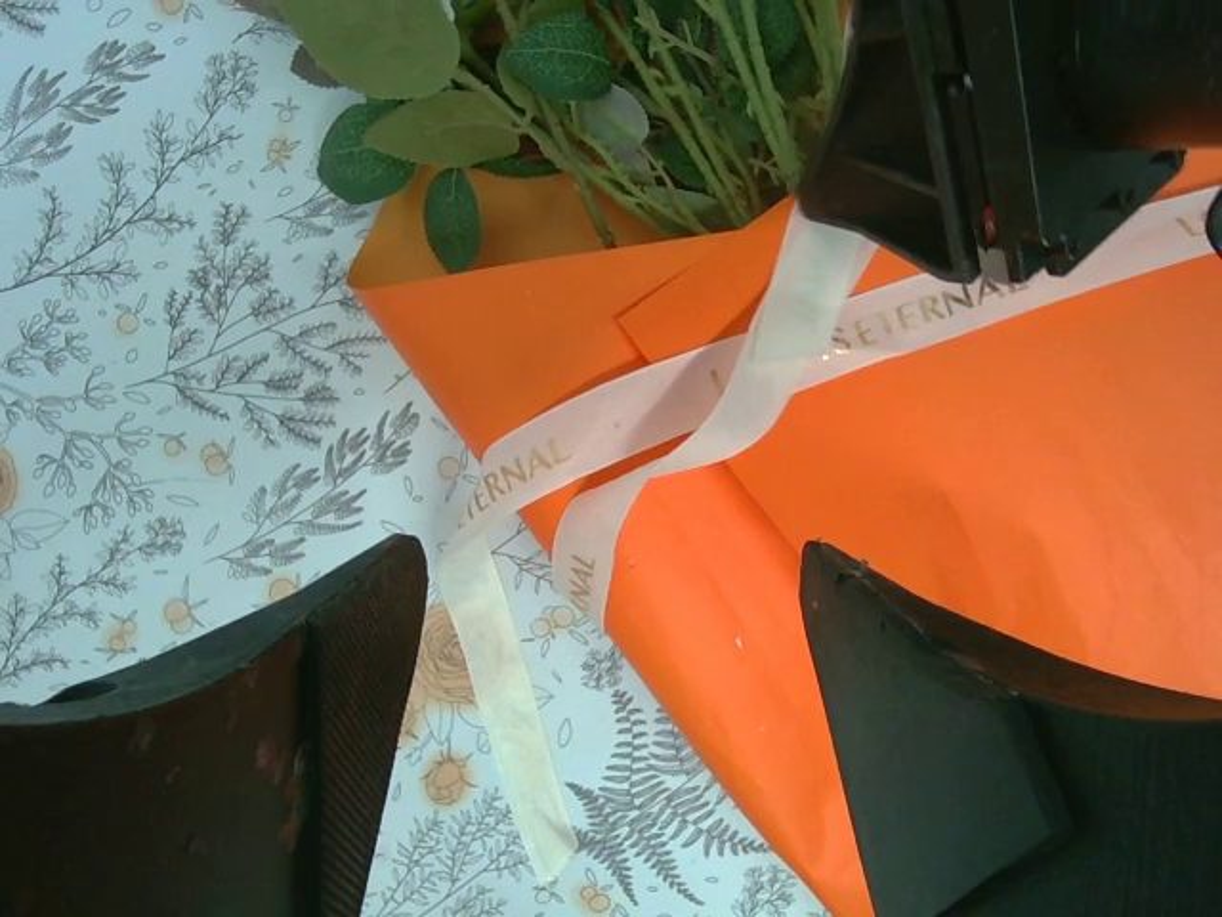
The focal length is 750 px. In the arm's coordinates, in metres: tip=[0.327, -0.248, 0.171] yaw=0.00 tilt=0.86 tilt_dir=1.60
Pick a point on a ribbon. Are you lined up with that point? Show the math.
Ribbon: at (631, 411)
Spot straight below the gripper: (622, 515)
Gap right in the picture ≈ 0.003 m
Gap up in the picture ≈ 0.033 m
Picture right, in the arm's axes = (cos(yaw), sin(yaw)) = (cos(0.00), sin(0.00)) = (1.000, 0.000)
Picture up, in the arm's axes = (-sin(yaw), cos(yaw)) = (0.000, 1.000)
Move = gap right * picture right + gap up * picture up = 0.003 * (1.000, 0.000) + 0.033 * (0.000, 1.000) = (0.003, 0.033) m
New position = tip + move = (0.327, -0.248) + (0.003, 0.033) = (0.330, -0.215) m
Length of the move = sqrt(0.003^2 + 0.033^2) = 0.033 m
Lined up (within 0.02 m)? 0.033 >= 0.02, so no
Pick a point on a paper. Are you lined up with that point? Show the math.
Paper: at (955, 478)
Spot straight below the gripper: (622, 515)
Gap right in the picture ≈ 0.116 m
Gap up in the picture ≈ 0.011 m
Picture right, in the arm's axes = (cos(yaw), sin(yaw)) = (cos(0.00), sin(0.00)) = (1.000, 0.000)
Picture up, in the arm's axes = (-sin(yaw), cos(yaw)) = (0.000, 1.000)
Move = gap right * picture right + gap up * picture up = 0.116 * (1.000, 0.000) + 0.011 * (0.000, 1.000) = (0.116, 0.011) m
New position = tip + move = (0.327, -0.248) + (0.116, 0.011) = (0.443, -0.237) m
Length of the move = sqrt(0.116^2 + 0.011^2) = 0.117 m
Lined up (within 0.02 m)? 0.117 >= 0.02, so no
